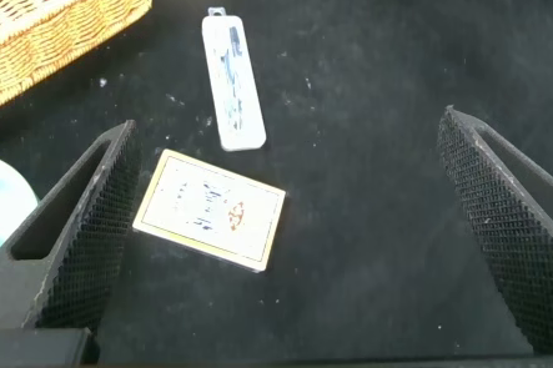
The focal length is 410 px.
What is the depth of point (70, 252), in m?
0.08
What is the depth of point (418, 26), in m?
0.43
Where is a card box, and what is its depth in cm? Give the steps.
Location: (209, 208)
Opposite edges: (147, 188), (274, 232)
Size in the image = √((274 − 147)² + (232 − 188)²) = 134 px
True size ≈ 9.7 cm
Distance = focal length × true size / size in the image = 410 × 9.7 / 134 = 29.7 cm
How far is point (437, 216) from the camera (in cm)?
35.1
